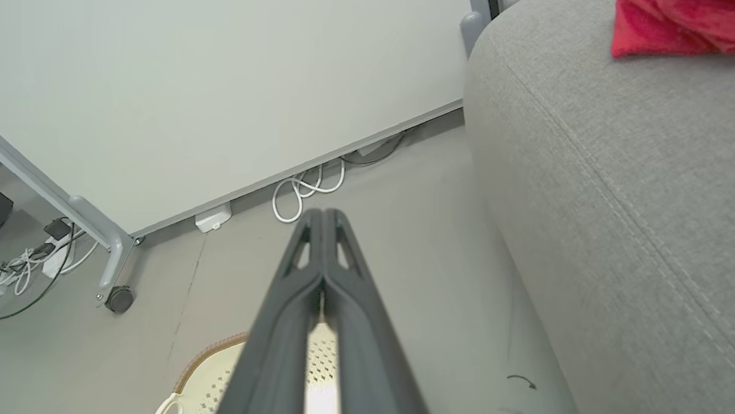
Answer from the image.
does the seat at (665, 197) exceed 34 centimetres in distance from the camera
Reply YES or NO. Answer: NO
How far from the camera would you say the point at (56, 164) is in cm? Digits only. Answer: 74.9
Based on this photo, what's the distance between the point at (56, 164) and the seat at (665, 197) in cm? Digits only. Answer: 100.9
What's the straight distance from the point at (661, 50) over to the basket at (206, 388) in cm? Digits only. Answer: 58.5
